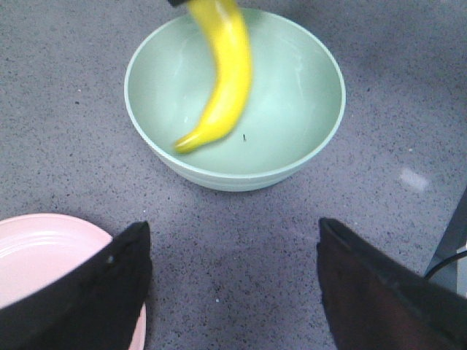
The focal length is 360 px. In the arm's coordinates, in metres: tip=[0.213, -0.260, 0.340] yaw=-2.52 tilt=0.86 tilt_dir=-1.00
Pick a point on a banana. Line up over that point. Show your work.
Banana: at (226, 73)
Going straight down, the gripper lands at: (208, 322)
Gap right in the image ≈ 0.004 m
Gap up in the image ≈ 0.214 m
Image right, in the arm's axes = (cos(yaw), sin(yaw)) = (cos(-2.52), sin(-2.52)) = (-0.813, -0.582)
Image up, in the arm's axes = (-sin(yaw), cos(yaw)) = (0.582, -0.813)
Move = gap right · image right + gap up · image up = 0.004 · (-0.813, -0.582) + 0.214 · (0.582, -0.813) = (0.121, -0.176) m
Target = tip + move = (0.213, -0.260) + (0.121, -0.176) = (0.334, -0.436) m
Length of the move = √(0.121² + (-0.176)²) = 0.214 m
Lined up before the move (within 0.02 m)? 0.214 ≥ 0.02, so no
